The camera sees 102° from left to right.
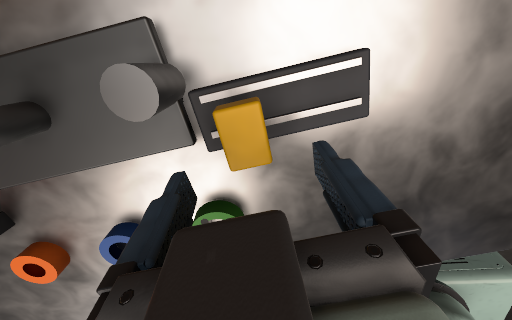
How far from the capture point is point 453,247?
1.003 feet

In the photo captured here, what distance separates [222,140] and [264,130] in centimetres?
3.2

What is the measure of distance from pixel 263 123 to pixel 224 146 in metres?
0.033

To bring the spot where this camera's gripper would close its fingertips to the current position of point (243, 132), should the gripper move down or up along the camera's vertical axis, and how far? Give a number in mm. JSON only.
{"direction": "up", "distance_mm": 29}

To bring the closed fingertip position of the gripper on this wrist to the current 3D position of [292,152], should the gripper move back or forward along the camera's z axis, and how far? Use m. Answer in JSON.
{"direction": "forward", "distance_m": 0.070}

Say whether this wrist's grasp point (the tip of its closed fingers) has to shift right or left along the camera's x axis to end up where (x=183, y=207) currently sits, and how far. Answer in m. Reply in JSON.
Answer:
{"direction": "left", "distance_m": 0.045}

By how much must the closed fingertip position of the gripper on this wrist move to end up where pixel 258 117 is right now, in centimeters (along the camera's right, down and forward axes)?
(0.5, -3.9, -1.3)

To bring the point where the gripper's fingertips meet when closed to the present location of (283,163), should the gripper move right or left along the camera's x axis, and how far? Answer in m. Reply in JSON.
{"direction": "right", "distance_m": 0.035}

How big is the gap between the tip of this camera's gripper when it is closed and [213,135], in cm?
5.9

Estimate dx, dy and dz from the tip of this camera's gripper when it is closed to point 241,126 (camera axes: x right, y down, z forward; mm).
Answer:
(-7, -33, -11)

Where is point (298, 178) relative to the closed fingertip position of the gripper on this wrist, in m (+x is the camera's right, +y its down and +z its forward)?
(0.053, 0.013, 0.085)

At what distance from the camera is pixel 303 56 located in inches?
7.37

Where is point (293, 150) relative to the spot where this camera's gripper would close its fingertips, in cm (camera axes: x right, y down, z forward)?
(4.5, -2.0, 6.9)

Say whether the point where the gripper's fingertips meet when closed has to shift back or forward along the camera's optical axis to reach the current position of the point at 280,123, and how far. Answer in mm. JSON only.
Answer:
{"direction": "forward", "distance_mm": 37}

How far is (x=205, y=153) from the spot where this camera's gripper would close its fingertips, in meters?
0.085

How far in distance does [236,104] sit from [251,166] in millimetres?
48

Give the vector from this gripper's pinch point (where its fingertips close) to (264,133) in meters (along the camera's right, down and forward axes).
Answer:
(0.010, -0.028, -0.008)

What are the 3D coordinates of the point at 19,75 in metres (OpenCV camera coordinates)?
(-0.196, -0.070, 0.171)

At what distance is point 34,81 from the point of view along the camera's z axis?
173 millimetres

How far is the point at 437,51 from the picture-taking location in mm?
190
